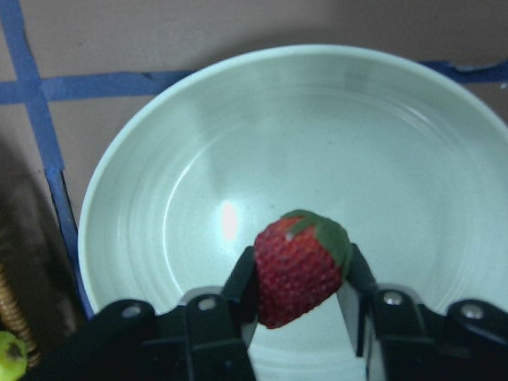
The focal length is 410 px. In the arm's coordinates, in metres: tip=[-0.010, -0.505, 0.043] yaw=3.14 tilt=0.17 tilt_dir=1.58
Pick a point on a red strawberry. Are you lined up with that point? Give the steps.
Red strawberry: pixel (298, 267)
Where the gripper would land: (299, 267)
Gap right in the image ≈ -0.002 m
Gap up in the image ≈ 0.017 m
Image right, in the arm's axes = (cos(yaw), sin(yaw)) = (cos(3.14), sin(3.14)) = (-1.000, 0.002)
Image up, in the arm's axes = (-sin(yaw), cos(yaw)) = (-0.002, -1.000)
Move = gap right · image right + gap up · image up = -0.002 · (-1.000, 0.002) + 0.017 · (-0.002, -1.000) = (0.002, -0.017) m
Target = tip + move = (-0.010, -0.505) + (0.002, -0.017) = (-0.008, -0.522) m
Length of the move = √(0.002² + (-0.017)²) = 0.017 m
Lined up (within 0.02 m)? 0.017 < 0.02, so yes
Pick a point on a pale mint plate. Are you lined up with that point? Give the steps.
Pale mint plate: pixel (157, 133)
Where the gripper would land: (299, 267)
Gap right in the image ≈ -0.056 m
Gap up in the image ≈ 0.048 m
Image right, in the arm's axes = (cos(yaw), sin(yaw)) = (cos(3.14), sin(3.14)) = (-1.000, 0.002)
Image up, in the arm's axes = (-sin(yaw), cos(yaw)) = (-0.002, -1.000)
Move = gap right · image right + gap up · image up = -0.056 · (-1.000, 0.002) + 0.048 · (-0.002, -1.000) = (0.056, -0.048) m
Target = tip + move = (-0.010, -0.505) + (0.056, -0.048) = (0.046, -0.553) m
Length of the move = √(0.056² + (-0.048)²) = 0.074 m
Lined up (within 0.02 m)? 0.074 ≥ 0.02, so no
